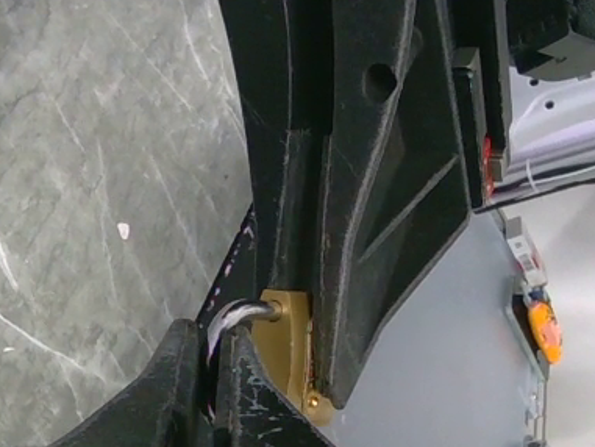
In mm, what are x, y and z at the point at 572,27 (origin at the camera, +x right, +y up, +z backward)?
(105, 75, -271)

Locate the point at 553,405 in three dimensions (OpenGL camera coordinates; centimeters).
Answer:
(55.1, -39.6, -148.3)

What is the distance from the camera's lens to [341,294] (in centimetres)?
16.9

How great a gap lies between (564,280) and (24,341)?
107.0 centimetres

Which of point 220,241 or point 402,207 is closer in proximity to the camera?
point 402,207

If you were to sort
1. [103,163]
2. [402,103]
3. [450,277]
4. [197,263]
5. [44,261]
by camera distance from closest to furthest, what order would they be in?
[402,103]
[44,261]
[103,163]
[197,263]
[450,277]

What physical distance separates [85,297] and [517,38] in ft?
0.79

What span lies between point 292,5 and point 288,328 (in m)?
0.08

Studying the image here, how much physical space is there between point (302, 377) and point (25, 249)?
0.21 m

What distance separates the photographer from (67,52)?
1.269ft

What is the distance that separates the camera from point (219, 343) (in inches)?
5.00

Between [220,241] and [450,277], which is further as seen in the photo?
[450,277]

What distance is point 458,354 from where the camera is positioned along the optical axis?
72.3 cm

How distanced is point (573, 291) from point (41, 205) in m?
1.08

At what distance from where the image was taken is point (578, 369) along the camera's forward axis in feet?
4.51

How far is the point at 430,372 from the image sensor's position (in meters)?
0.66

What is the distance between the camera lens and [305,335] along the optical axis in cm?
16.9

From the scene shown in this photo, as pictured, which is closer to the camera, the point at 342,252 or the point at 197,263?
the point at 342,252

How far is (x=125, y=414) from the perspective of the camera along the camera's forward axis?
0.296ft

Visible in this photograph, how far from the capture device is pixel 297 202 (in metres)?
0.18

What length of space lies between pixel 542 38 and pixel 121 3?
10.74 inches

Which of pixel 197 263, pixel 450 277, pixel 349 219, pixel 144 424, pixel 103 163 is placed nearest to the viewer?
pixel 144 424

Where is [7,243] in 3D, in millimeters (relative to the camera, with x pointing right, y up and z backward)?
(-143, -10, -320)
